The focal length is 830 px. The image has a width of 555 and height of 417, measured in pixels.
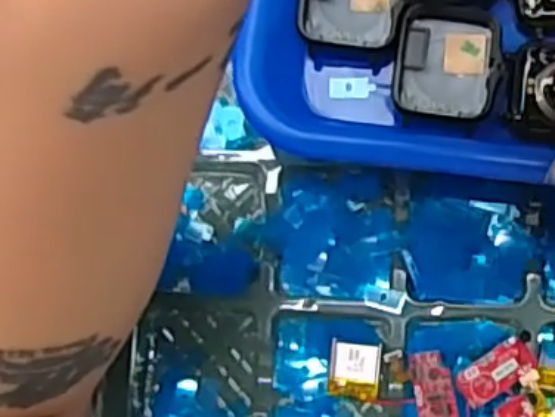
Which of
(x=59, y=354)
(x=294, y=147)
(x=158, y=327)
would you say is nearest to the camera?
(x=59, y=354)

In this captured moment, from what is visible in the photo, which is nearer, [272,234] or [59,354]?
[59,354]

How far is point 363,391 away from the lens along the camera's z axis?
29.8 cm

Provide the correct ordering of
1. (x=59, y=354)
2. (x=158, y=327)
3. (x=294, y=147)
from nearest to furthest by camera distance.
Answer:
(x=59, y=354)
(x=294, y=147)
(x=158, y=327)

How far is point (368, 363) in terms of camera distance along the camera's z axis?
11.75 inches

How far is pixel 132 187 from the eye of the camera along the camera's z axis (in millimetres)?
175

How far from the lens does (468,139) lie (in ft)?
0.965

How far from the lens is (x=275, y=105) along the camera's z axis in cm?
29.1

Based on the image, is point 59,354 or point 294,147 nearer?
point 59,354

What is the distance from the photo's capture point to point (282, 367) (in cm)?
30.8

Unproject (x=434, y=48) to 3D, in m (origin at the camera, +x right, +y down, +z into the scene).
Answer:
(0.057, -0.058, 0.302)

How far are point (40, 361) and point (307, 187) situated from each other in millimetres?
124

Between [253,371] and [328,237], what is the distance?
57 mm

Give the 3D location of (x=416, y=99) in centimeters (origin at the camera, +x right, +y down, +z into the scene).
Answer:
(5.0, -3.9, 29.5)

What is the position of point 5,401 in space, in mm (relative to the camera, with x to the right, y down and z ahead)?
(-73, 53, 237)

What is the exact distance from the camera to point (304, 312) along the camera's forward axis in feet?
1.013

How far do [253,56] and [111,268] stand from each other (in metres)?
0.109

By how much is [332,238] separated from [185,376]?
0.075 meters

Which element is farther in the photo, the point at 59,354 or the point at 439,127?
the point at 439,127

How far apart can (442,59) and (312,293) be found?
98mm

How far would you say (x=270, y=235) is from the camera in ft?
1.031

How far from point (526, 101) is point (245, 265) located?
0.392 ft

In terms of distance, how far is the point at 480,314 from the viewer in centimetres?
29.1
